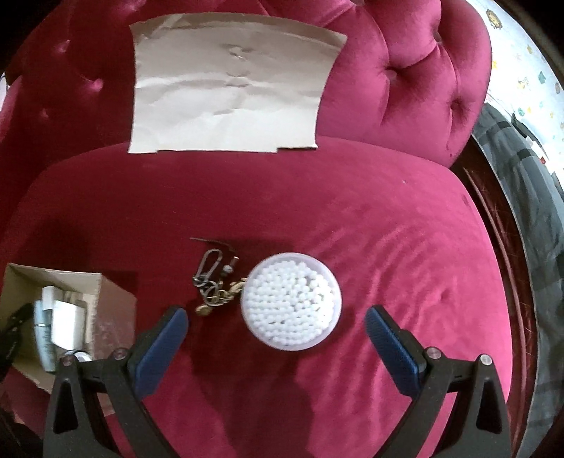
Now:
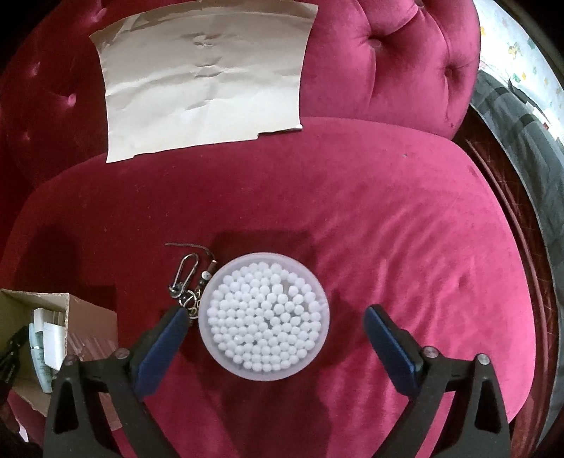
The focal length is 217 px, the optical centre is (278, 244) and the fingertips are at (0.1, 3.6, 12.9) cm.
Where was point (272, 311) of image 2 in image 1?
[297, 299]
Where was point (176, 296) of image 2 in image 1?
[199, 285]
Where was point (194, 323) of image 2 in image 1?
[213, 311]
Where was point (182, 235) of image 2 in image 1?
[205, 232]
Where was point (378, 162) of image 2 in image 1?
[382, 186]
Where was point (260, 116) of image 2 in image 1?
[280, 131]
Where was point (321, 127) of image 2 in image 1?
[334, 148]
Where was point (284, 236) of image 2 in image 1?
[297, 242]
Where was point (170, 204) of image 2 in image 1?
[194, 202]
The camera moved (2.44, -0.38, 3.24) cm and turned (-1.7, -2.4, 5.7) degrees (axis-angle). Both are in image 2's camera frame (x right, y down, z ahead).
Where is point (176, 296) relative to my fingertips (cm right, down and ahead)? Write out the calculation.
Match in image 1: (199, 285)
Lens distortion: too large to triangulate
Depth ≈ 16.9 cm
Right of the camera ≈ -8.8 cm
Down from the camera ≈ 4.5 cm
From the fingertips = (right, down, depth) - fingertips = (-8.8, 4.5, 16.9) - (0.1, 3.6, 12.9) = (-8.9, 0.9, 4.0) cm
Is that point where the fingertips would close? no
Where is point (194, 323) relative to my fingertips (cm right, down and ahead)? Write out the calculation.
Match in image 1: (213, 311)
Lens distortion: too large to triangulate
Depth ≈ 16.7 cm
Right of the camera ≈ -7.2 cm
Down from the camera ≈ 6.8 cm
From the fingertips = (right, down, depth) - fingertips = (-7.2, 6.8, 16.7) - (0.1, 3.6, 12.9) = (-7.3, 3.2, 3.8) cm
Is that point where the fingertips would close? no
